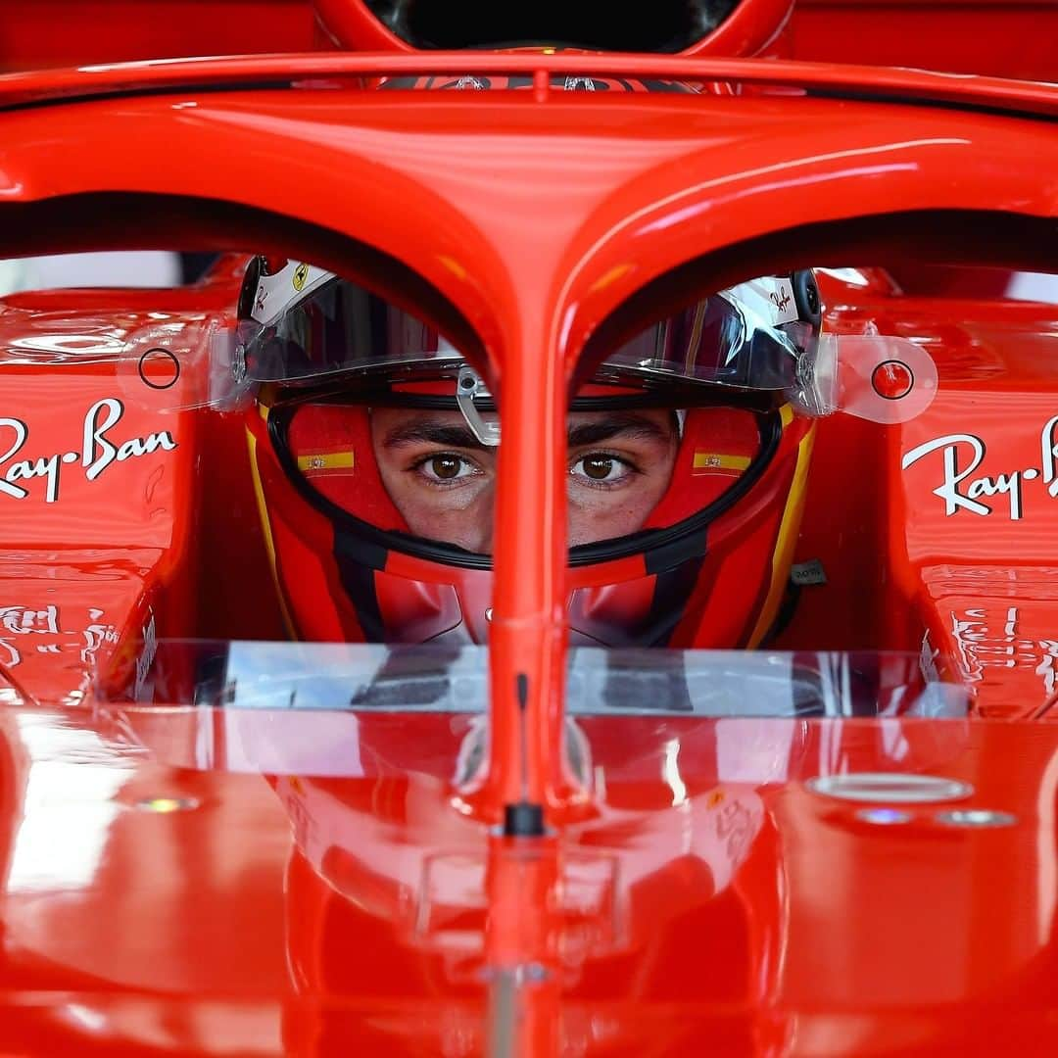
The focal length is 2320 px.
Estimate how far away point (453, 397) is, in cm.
105.7
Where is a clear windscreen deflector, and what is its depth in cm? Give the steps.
Location: (584, 678)
Endpoints: (102, 678), (965, 691)
Size in pixels = √((965 - 102)² + (691 - 678)²) = 863 px
Physical size ≈ 31.3 cm
Distance = focal length · physical size / size in pixels = 2320 · 31.3 / 863 = 84.1 cm
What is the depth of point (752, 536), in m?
1.051
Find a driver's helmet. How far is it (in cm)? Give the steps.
Location: (611, 574)
Endpoints: (252, 452), (802, 477)
Size in pixels = √((802 - 252)² + (477 - 452)²) = 551 px
Physical size ≈ 24.8 cm
Distance = focal length · physical size / size in pixels = 2320 · 24.8 / 551 = 104.4 cm
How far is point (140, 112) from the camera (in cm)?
80.9
